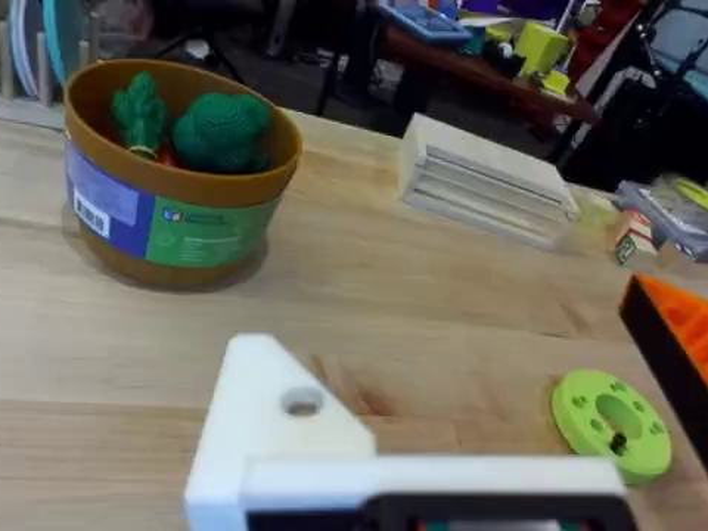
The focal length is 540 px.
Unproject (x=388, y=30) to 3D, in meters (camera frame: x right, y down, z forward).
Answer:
(0.094, -0.628, 1.438)

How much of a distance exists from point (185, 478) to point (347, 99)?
294.8 centimetres

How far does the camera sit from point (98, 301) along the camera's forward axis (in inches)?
13.00

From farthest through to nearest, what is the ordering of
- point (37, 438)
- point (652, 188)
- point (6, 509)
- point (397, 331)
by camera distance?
1. point (652, 188)
2. point (397, 331)
3. point (37, 438)
4. point (6, 509)

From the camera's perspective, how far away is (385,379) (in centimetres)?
36.0

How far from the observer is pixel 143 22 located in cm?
259.9

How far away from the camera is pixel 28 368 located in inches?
11.19

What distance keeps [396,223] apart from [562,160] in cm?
260.7

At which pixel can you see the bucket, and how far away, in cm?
(180, 176), 29.0 cm

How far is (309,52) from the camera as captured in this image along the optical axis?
131.11 inches

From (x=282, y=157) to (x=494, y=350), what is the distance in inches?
8.69

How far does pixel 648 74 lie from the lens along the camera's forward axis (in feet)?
7.625

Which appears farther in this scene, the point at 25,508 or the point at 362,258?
the point at 362,258

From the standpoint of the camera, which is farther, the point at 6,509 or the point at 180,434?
the point at 180,434

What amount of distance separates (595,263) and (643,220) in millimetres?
131

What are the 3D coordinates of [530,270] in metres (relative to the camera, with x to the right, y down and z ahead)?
(0.179, 0.005, 0.537)

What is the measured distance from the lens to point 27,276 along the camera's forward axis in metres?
0.327

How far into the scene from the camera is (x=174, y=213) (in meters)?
0.306
